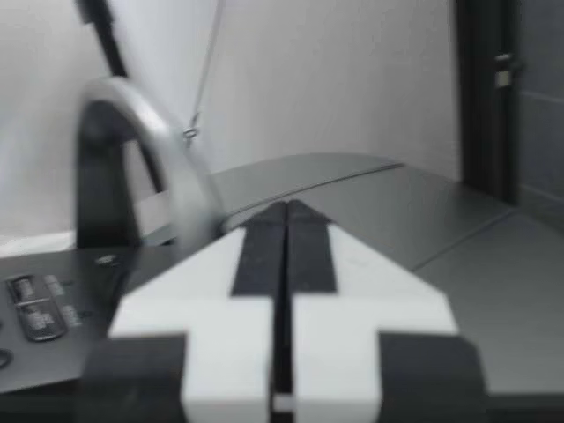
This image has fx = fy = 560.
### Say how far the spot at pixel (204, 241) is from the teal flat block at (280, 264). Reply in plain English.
I don't see the teal flat block anywhere in the frame.

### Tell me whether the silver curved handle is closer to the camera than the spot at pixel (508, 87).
Yes.

